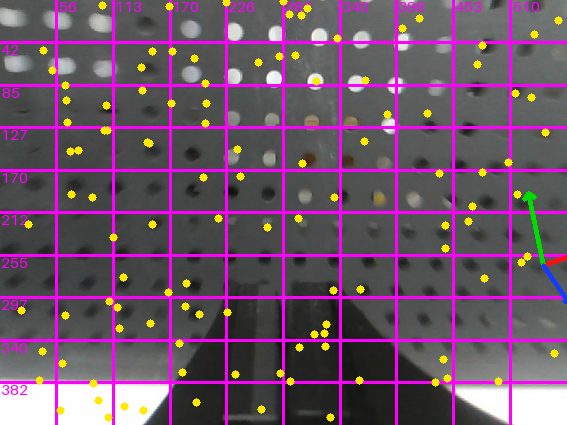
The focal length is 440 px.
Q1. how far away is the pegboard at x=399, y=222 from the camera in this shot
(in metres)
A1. Somewhere near 0.194 m.

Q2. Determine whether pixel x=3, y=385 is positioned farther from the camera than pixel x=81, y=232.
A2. yes

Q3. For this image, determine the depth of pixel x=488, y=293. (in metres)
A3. About 0.212 m from the camera.

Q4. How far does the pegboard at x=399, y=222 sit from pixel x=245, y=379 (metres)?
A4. I'd say 0.135 m.

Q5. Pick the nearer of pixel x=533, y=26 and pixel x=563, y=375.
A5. It's pixel x=533, y=26.

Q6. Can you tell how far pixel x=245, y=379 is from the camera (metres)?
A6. The camera is 0.074 m from pixel x=245, y=379.

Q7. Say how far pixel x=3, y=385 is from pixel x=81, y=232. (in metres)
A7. ~0.101 m

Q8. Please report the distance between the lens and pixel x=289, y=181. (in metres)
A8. 0.185 m or so.

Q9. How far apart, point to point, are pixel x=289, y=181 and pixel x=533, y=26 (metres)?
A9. They're about 0.109 m apart.

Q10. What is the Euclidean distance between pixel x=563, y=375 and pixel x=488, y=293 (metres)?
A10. Looks like 0.075 m.

